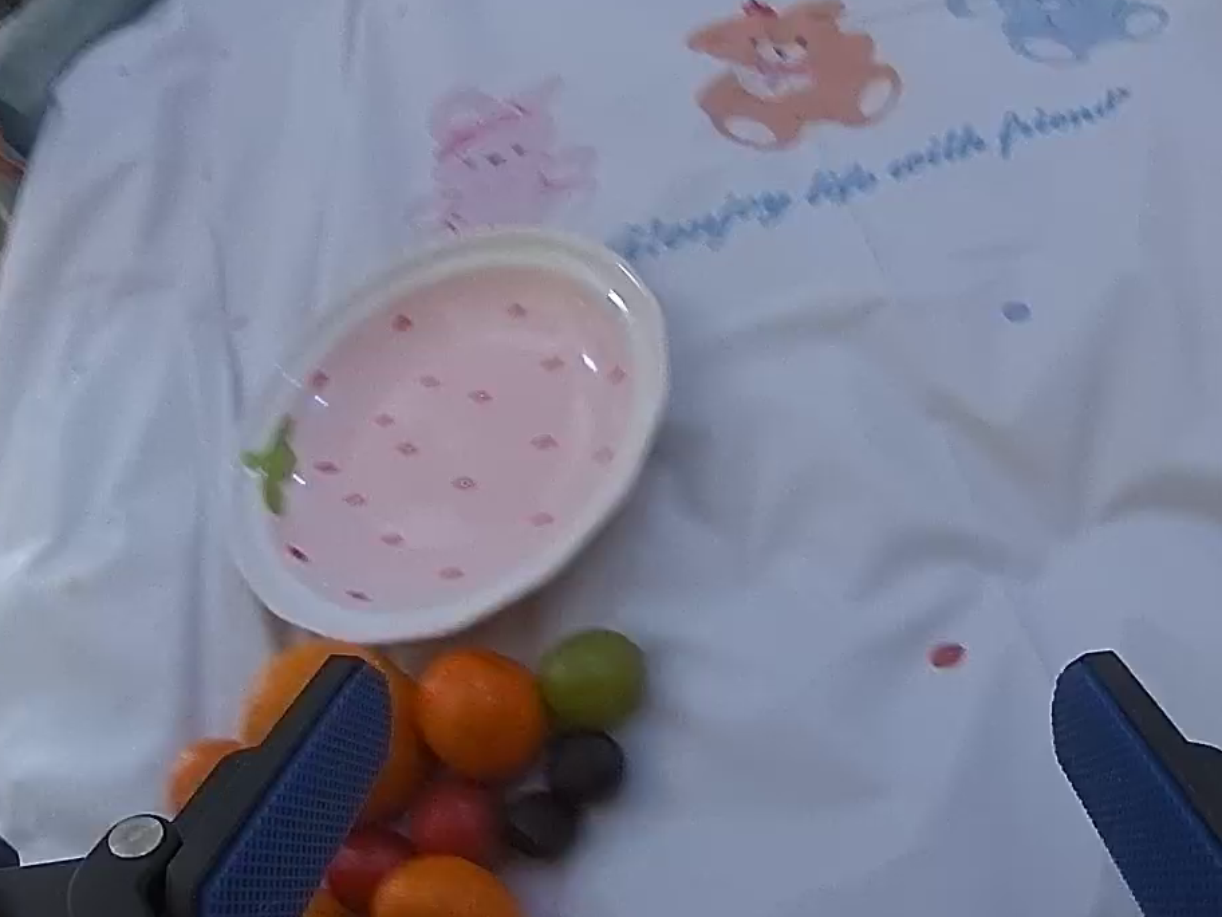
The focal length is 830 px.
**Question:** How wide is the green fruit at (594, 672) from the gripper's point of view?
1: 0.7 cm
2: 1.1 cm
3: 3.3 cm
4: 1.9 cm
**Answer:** 3

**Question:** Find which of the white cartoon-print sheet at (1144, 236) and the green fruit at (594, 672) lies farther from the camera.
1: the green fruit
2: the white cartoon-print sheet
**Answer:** 2

